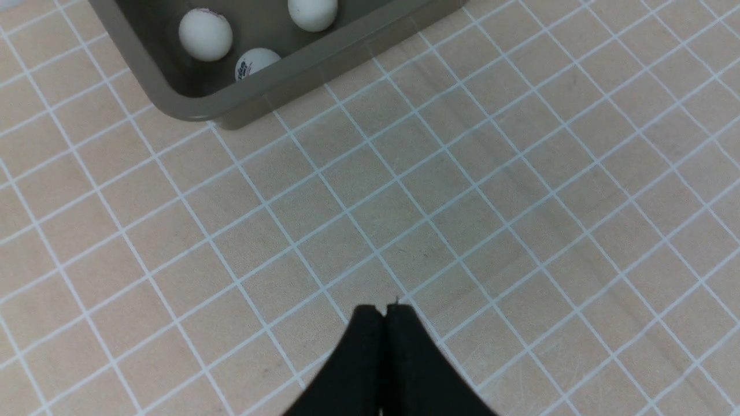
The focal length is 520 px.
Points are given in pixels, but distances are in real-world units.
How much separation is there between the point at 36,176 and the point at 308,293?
8.69 inches

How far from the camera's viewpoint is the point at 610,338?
379 mm

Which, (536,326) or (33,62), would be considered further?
(33,62)

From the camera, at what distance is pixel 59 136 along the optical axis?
400 millimetres

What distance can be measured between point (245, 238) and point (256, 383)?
10.2cm

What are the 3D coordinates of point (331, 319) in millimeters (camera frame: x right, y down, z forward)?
(-29, 75, 371)

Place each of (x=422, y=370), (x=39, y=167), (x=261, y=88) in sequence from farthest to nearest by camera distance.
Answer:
(x=39, y=167)
(x=261, y=88)
(x=422, y=370)

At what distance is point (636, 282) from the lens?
39.4 centimetres

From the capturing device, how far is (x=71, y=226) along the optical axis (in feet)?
1.245

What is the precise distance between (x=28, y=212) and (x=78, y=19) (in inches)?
6.64

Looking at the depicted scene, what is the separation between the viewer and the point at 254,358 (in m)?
0.359

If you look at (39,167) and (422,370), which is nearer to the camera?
(422,370)

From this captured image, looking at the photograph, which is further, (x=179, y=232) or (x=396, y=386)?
(x=179, y=232)

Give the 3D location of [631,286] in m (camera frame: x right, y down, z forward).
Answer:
(0.194, 0.054, 0.393)

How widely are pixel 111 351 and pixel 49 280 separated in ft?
0.225

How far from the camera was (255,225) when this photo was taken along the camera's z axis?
0.388 m

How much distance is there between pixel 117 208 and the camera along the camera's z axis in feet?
1.265

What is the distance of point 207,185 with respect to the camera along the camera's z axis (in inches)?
15.57

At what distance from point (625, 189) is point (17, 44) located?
0.502 m

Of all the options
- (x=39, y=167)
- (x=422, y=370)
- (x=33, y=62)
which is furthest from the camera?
(x=33, y=62)

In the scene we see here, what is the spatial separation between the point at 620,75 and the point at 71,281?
463 millimetres

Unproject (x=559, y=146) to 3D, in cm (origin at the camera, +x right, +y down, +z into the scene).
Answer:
(15.2, -5.6, 42.5)

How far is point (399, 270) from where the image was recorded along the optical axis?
385 mm
